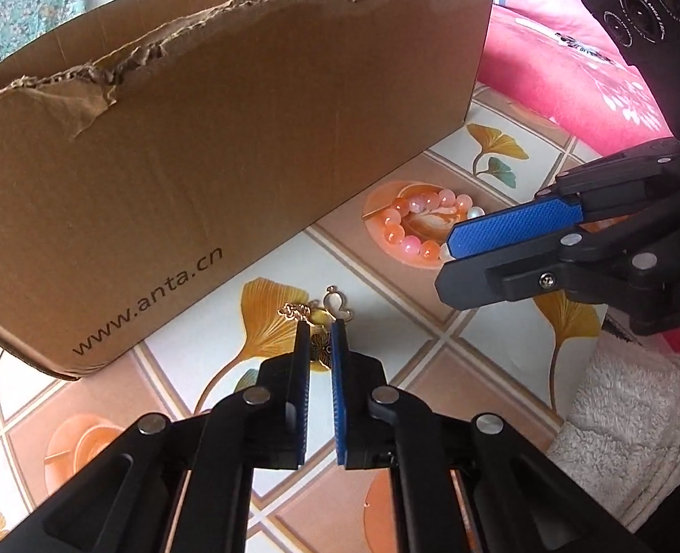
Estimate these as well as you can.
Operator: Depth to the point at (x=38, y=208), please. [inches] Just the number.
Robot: 2.4
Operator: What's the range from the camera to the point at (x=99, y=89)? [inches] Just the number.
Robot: 2.1
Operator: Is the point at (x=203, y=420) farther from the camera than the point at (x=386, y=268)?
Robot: no
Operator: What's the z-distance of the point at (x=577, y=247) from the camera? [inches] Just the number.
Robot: 3.0
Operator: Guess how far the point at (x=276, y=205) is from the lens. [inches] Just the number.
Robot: 5.4
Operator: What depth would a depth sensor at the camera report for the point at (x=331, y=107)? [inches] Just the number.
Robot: 4.7
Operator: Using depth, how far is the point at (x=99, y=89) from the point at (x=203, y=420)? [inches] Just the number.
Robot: 3.3
